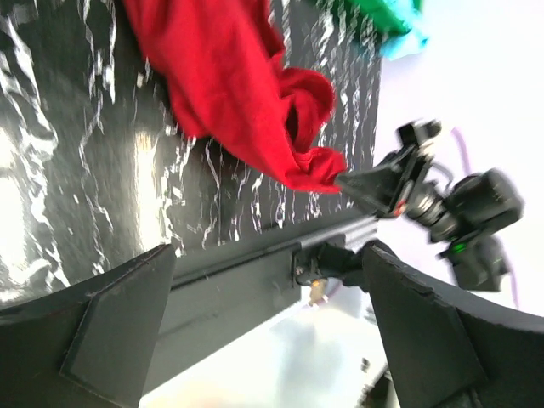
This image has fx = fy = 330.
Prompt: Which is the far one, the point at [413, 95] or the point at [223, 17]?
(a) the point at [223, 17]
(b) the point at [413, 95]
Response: b

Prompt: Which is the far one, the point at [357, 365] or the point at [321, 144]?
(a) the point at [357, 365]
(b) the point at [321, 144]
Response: a

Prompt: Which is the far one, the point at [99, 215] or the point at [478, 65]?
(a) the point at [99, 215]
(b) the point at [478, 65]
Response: b

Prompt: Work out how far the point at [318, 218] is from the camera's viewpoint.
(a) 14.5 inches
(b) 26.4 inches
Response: b

